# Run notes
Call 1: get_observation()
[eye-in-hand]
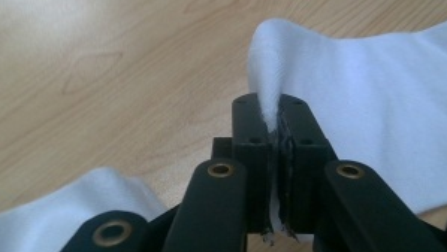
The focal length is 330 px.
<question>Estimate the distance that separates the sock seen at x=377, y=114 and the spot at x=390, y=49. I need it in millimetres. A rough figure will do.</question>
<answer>38 mm</answer>
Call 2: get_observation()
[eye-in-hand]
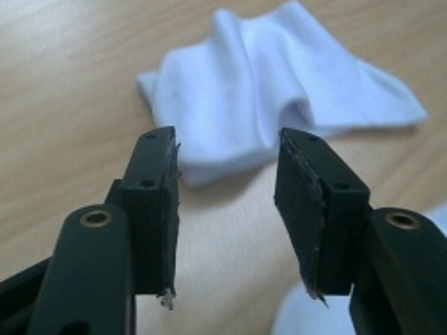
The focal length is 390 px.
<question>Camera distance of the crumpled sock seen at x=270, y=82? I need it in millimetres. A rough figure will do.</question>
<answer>200 mm</answer>
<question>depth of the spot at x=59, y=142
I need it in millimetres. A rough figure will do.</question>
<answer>183 mm</answer>
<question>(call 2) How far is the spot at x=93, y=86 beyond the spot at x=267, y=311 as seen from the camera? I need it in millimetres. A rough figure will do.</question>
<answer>47 mm</answer>
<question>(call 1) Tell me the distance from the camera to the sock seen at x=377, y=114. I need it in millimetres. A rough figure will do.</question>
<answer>138 mm</answer>
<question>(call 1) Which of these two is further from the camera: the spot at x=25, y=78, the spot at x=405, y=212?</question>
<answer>the spot at x=25, y=78</answer>
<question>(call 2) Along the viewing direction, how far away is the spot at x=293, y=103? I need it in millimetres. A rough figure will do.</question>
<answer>193 mm</answer>
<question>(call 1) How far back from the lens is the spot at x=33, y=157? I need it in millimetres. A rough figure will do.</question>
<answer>133 mm</answer>
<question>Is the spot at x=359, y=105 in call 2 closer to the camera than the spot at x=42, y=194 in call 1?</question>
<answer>no</answer>
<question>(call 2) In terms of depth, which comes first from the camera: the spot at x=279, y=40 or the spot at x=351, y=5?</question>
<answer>the spot at x=279, y=40</answer>
